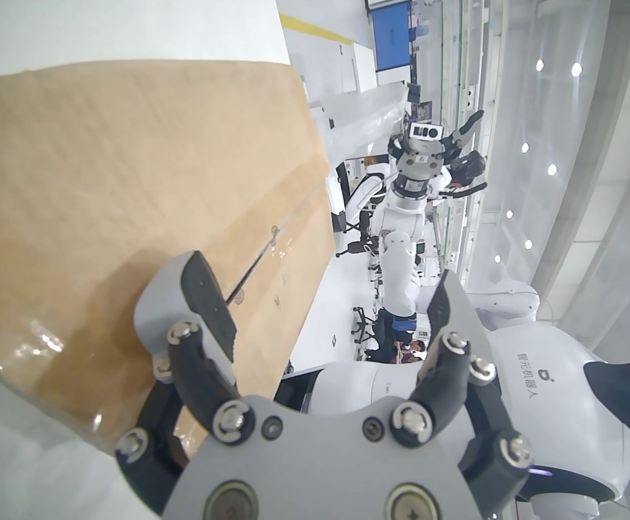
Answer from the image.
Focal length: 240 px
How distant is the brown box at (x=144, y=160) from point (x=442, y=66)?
7.12 m
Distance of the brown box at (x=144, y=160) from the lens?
0.11 m
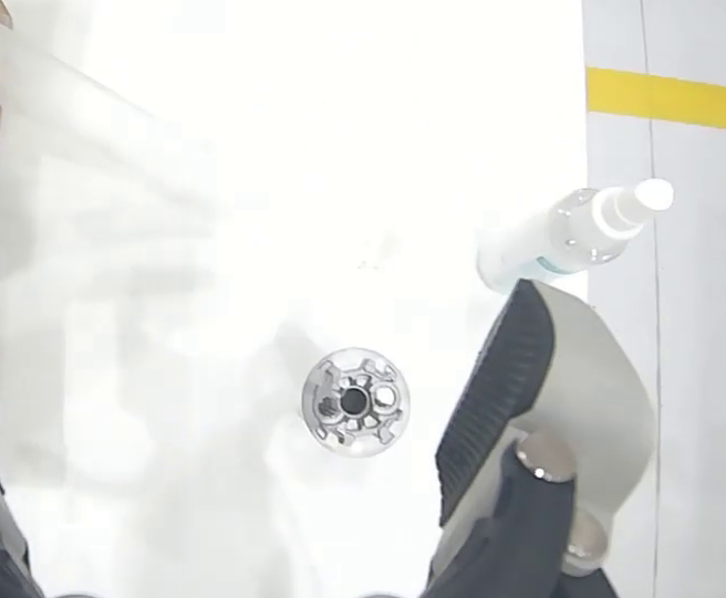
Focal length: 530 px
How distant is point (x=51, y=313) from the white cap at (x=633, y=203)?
0.33 m
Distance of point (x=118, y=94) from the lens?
0.34 m
